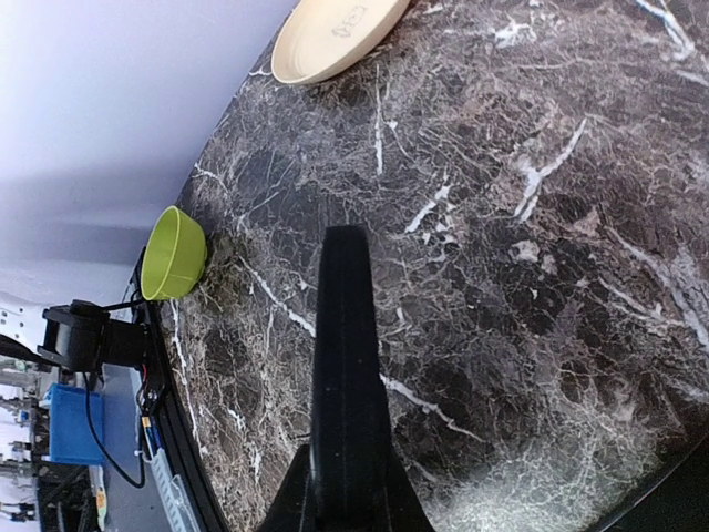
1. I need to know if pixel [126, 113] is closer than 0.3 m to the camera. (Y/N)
N
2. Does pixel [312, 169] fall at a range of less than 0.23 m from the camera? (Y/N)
N
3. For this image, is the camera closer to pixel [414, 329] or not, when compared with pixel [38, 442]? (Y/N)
Y
